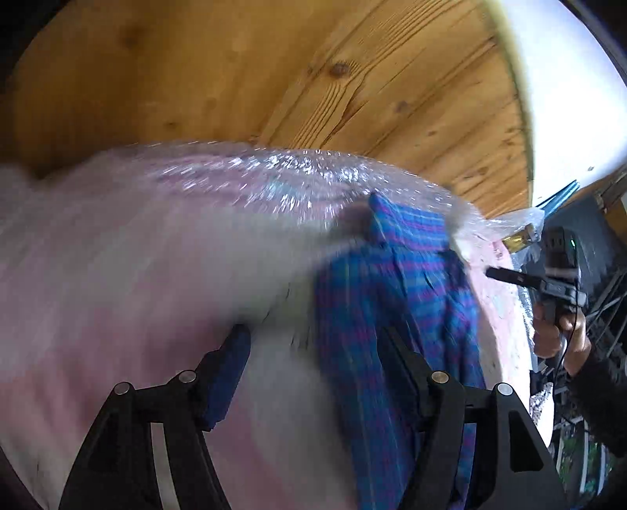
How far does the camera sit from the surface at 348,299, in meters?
Maybe 0.145 m.
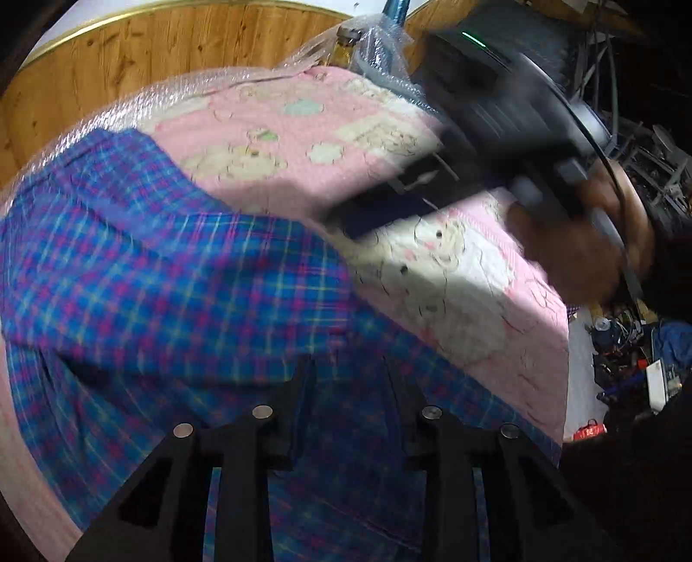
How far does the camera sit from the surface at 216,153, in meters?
Maybe 0.267 m.
